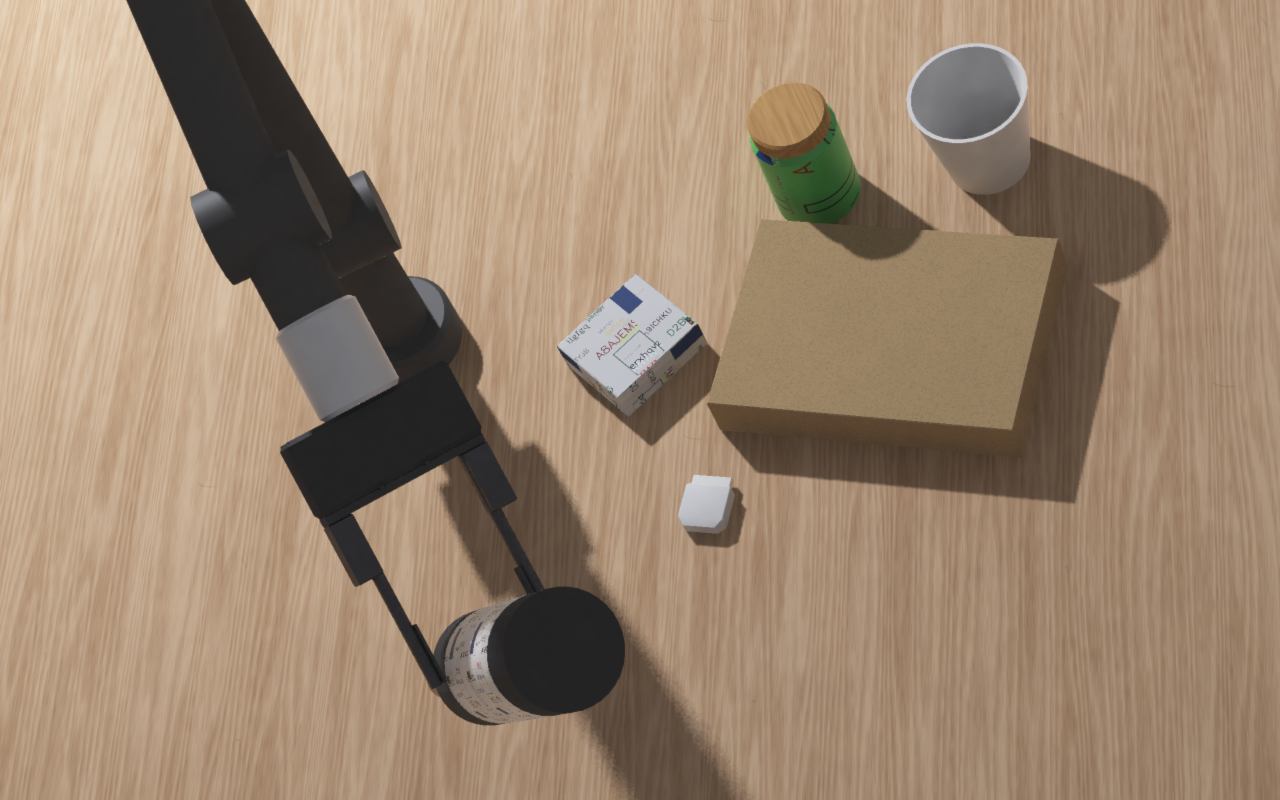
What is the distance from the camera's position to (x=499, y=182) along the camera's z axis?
8.339ft

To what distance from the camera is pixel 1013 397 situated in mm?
2260

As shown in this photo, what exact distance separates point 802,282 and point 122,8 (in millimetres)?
728

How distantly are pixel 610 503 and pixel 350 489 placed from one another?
338 millimetres

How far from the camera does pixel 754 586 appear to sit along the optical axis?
2.285 meters

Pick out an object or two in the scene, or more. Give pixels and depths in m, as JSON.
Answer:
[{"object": "jar", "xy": [803, 154], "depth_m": 2.354}, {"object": "plug", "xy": [707, 504], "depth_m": 2.317}]

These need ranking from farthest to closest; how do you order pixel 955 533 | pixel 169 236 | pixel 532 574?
pixel 169 236 > pixel 955 533 > pixel 532 574

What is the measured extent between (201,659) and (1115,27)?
83.2 centimetres

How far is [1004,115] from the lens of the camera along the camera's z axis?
2.415 m

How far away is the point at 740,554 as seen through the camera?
230.2 centimetres

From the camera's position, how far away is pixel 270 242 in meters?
2.056

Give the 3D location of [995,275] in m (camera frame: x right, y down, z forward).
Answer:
(0.254, -0.089, 2.317)

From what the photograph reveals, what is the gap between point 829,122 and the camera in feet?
7.741

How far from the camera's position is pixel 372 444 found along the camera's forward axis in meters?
2.068

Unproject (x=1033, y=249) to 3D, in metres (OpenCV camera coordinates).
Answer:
(0.281, -0.108, 2.320)

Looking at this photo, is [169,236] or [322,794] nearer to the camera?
[322,794]

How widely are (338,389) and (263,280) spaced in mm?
85

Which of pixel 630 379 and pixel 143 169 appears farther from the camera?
pixel 143 169
